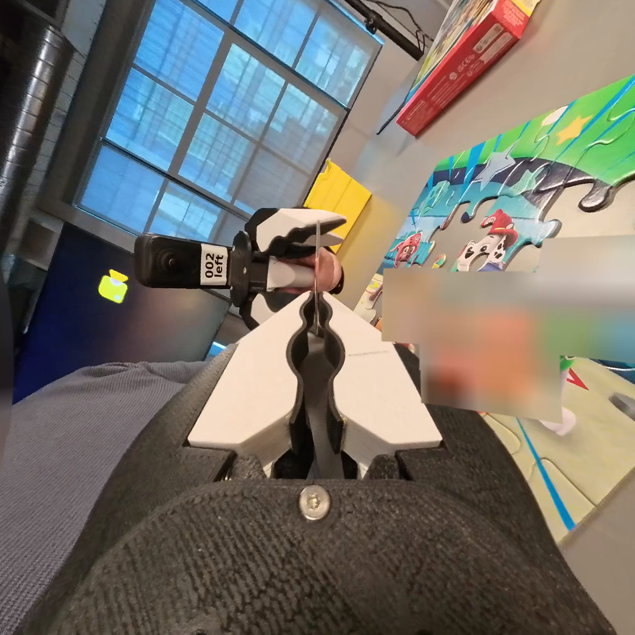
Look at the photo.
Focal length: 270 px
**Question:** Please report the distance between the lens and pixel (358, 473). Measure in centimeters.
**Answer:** About 18.5cm.

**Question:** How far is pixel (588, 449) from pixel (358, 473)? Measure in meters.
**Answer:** About 0.132m.

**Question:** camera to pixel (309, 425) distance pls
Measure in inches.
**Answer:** About 12.9in.

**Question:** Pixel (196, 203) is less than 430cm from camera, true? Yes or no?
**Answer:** Yes.

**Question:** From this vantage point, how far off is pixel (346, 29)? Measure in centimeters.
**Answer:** About 273.3cm.

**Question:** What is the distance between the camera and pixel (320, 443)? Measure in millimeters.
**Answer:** About 260mm.

